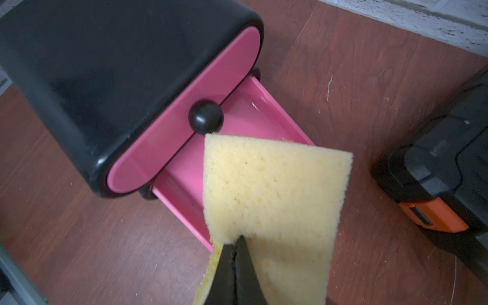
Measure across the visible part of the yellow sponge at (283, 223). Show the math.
Physical size ≈ 6.7 cm
Edge pixels: (204, 215), (337, 229)
Size in pixels = sqrt((337 - 204)^2 + (229 - 215)^2) = 134 px
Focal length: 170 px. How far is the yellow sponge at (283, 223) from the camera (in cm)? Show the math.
Distance = focal length * physical size / size in pixels = 170 * 6.7 / 134 = 8.5 cm
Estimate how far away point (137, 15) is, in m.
0.138
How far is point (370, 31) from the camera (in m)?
0.339
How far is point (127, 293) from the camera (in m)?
0.249
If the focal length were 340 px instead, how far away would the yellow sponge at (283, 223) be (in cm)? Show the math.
Distance = focal length * physical size / size in pixels = 340 * 6.7 / 134 = 17.0 cm
